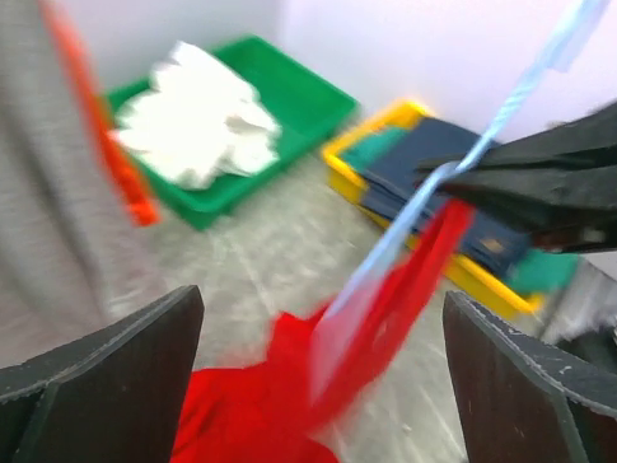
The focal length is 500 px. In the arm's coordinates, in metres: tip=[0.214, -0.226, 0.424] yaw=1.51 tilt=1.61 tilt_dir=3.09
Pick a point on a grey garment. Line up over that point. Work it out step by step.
Grey garment: pixel (42, 261)
Where the gripper would land: below the image
Error right in the image ≈ -0.148 m
Error up in the image ≈ 0.114 m
Image right, in the arm's axes = (cos(yaw), sin(yaw)) = (cos(1.51), sin(1.51)) = (0.061, 0.998)
Image up, in the arm's axes = (-sin(yaw), cos(yaw)) = (-0.998, 0.061)
Move = error right × image right + error up × image up = -0.148 × (0.061, 0.998) + 0.114 × (-0.998, 0.061) = (-0.123, -0.141) m
Goal = tip + move = (0.214, -0.226) + (-0.123, -0.141) = (0.091, -0.367) m
Distance to move = √((-0.123)² + (-0.141)²) = 0.187 m
Lined up before the move (within 0.02 m)? 0.187 ≥ 0.02, so no
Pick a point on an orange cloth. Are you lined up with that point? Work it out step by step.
Orange cloth: pixel (130, 182)
Where the gripper would land: below the image
Error right in the image ≈ -0.133 m
Error up in the image ≈ 0.247 m
Image right, in the arm's axes = (cos(yaw), sin(yaw)) = (cos(1.51), sin(1.51)) = (0.061, 0.998)
Image up, in the arm's axes = (-sin(yaw), cos(yaw)) = (-0.998, 0.061)
Move = error right × image right + error up × image up = -0.133 × (0.061, 0.998) + 0.247 × (-0.998, 0.061) = (-0.255, -0.118) m
Goal = tip + move = (0.214, -0.226) + (-0.255, -0.118) = (-0.041, -0.344) m
Distance to move = √((-0.255)² + (-0.118)²) = 0.281 m
Lined up (within 0.02 m)? 0.281 ≥ 0.02, so no
